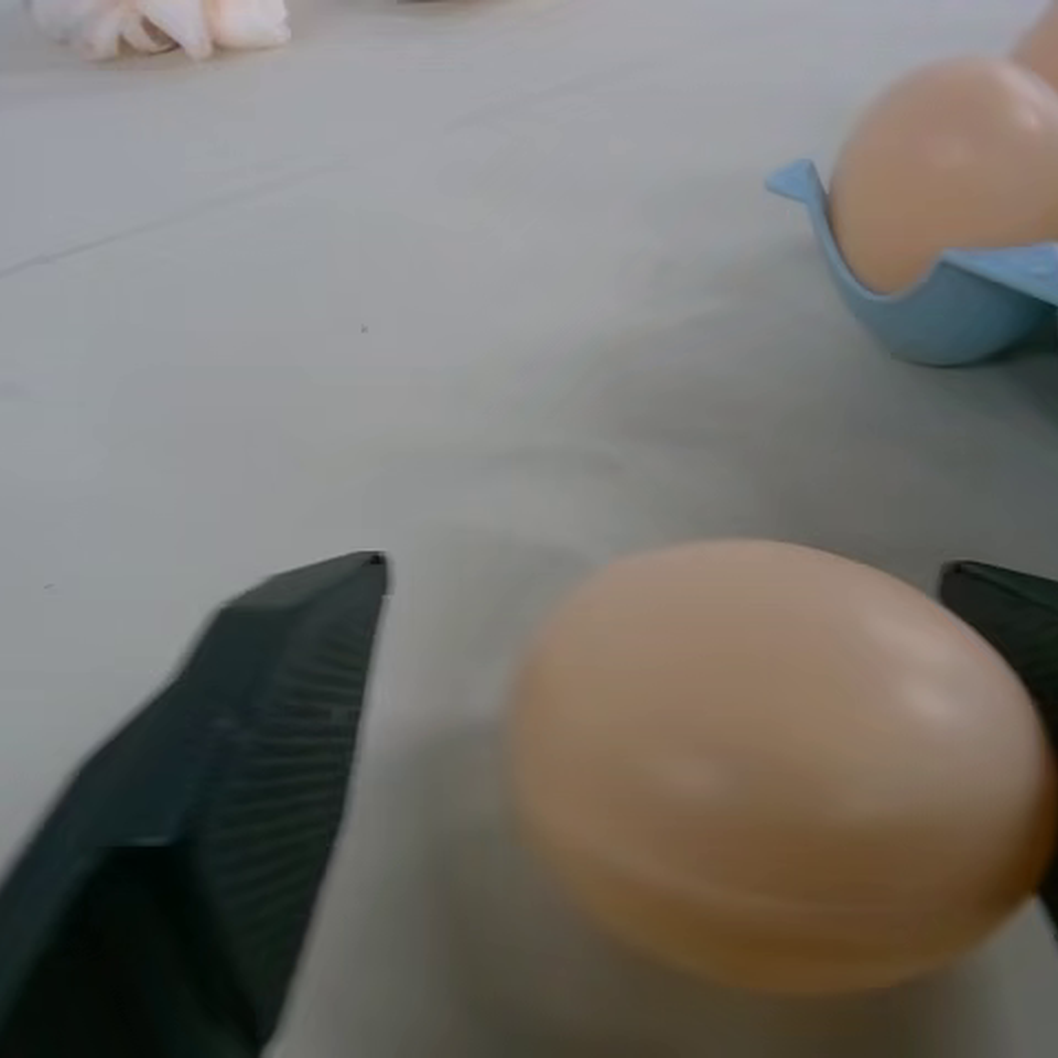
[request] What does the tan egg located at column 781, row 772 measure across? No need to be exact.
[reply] 5 cm
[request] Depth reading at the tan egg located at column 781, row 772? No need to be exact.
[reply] 7 cm
